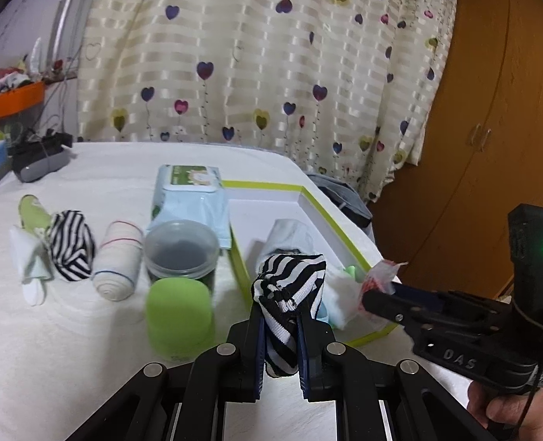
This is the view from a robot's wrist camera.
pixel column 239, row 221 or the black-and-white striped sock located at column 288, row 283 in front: the black-and-white striped sock located at column 288, row 283
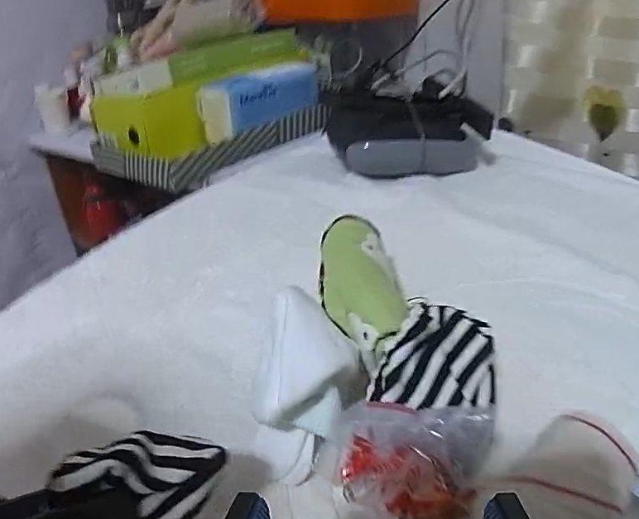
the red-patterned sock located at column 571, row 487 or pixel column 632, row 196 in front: the red-patterned sock located at column 571, row 487
